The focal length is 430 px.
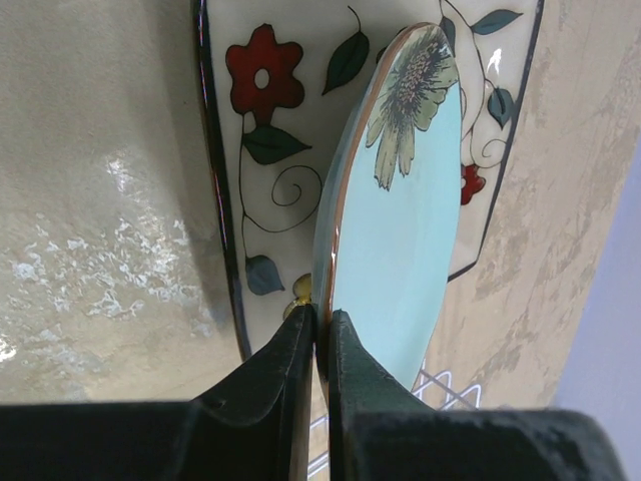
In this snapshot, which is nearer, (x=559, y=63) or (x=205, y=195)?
(x=205, y=195)

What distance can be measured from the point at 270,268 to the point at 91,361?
0.366 ft

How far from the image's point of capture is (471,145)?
0.941ft

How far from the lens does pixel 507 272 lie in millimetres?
475

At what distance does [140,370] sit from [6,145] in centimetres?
14.4

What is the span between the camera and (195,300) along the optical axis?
10.34 inches

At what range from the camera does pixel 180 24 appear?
0.193 meters

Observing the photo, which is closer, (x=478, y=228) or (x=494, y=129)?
(x=494, y=129)

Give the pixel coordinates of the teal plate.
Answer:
[396, 241]

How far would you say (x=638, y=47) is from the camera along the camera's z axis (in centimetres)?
41.9

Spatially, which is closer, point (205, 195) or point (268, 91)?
point (268, 91)

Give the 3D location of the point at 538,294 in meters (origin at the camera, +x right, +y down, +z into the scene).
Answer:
(0.289, 0.071, 0.555)

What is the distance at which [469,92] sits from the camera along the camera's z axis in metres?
0.262

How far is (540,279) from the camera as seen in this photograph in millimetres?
535

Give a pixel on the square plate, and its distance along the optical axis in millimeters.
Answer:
(265, 110), 192 millimeters

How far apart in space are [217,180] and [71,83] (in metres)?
0.071

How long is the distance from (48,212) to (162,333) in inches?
3.74

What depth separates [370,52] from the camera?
0.208 meters

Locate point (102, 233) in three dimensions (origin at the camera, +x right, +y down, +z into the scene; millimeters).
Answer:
(-106, -3, 216)
